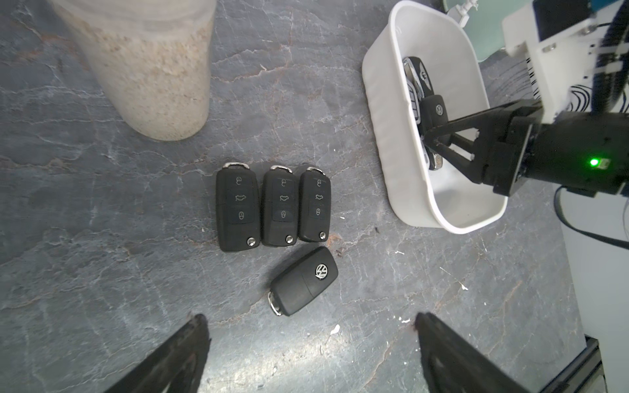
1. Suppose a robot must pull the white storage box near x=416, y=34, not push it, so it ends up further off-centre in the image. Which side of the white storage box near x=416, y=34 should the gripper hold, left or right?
right
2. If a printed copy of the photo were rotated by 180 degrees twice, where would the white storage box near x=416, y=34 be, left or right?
right
